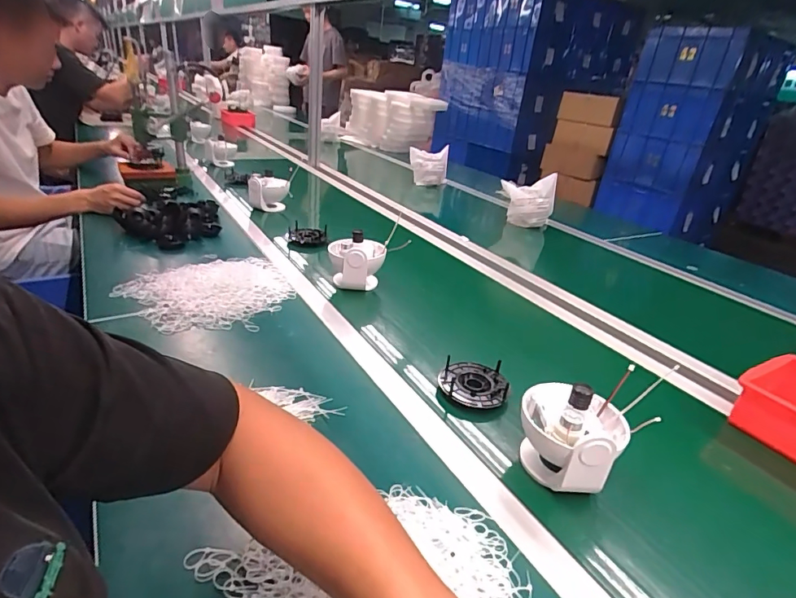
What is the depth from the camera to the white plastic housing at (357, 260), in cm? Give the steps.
Edge pixels: (358, 230), (358, 291)
Real size across the line of sight ~ 12.3 cm
Size in pixels = 291 - 230 = 61 px
Focal length ~ 450 px
Depth = focal length * real size / size in pixels = 450 * 12.3 / 61 = 90.7 cm
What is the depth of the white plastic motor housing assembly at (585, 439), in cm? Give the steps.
Edge pixels: (522, 440), (630, 440)
Real size across the line of sight ~ 12.5 cm
Size in pixels = 630 - 522 = 108 px
Depth = focal length * real size / size in pixels = 450 * 12.5 / 108 = 52.1 cm
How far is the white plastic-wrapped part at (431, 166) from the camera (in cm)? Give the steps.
Edge pixels: (424, 150), (424, 186)
Real size across the line of sight ~ 14.5 cm
Size in pixels = 186 - 150 = 36 px
Depth = focal length * real size / size in pixels = 450 * 14.5 / 36 = 181.2 cm
